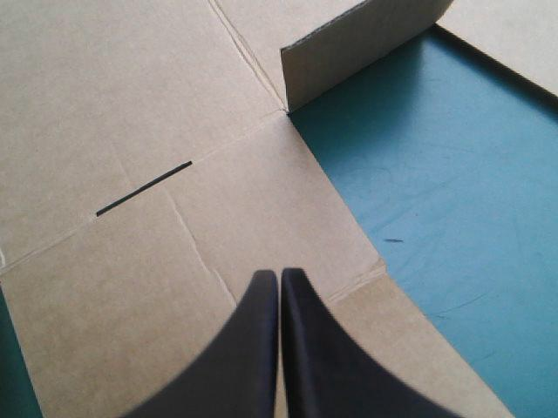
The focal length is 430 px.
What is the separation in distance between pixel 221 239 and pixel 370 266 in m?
0.078

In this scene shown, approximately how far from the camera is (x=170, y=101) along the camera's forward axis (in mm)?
260

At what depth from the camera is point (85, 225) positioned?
240 millimetres

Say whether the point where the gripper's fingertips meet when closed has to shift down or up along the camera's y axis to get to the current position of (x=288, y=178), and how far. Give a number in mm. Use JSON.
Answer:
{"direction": "up", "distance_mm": 36}

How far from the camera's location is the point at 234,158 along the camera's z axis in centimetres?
24.4

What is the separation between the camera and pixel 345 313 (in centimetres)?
21.2

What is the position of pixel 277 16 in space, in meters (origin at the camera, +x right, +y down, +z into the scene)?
(0.001, -0.107, 0.271)

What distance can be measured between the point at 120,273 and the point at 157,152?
2.75 inches

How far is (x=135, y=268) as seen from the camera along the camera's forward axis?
0.229 metres

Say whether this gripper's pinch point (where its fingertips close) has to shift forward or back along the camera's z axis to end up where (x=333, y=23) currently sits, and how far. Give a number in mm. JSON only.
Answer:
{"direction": "forward", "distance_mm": 53}

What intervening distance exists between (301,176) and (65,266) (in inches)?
5.34

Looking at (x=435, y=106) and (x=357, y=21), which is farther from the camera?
(x=435, y=106)

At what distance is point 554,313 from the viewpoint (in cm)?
20.2

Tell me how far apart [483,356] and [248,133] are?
0.533 ft

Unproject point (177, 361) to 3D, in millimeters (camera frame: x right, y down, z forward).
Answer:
(-48, 85, 212)

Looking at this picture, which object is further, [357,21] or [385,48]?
[385,48]

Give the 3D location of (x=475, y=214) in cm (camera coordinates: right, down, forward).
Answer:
(10.1, 1.4, 22.0)

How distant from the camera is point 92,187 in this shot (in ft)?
0.809

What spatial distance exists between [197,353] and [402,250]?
0.114 m

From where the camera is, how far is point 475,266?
21.2 cm

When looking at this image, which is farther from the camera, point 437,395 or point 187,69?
point 187,69

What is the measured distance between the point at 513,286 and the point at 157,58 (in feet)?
0.771

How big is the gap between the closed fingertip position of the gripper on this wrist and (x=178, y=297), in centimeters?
11.7

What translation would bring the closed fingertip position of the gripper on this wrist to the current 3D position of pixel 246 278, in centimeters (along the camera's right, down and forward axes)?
(-1.7, 1.5, 10.2)

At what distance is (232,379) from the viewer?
0.068 m
